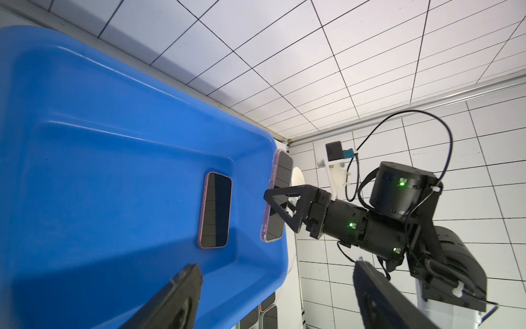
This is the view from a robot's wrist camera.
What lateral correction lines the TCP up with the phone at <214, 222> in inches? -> Left by 4.6 in.
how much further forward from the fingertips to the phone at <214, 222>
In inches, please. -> 9.3 in.
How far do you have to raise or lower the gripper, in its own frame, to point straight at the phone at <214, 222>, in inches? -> Down by 7.6 in.
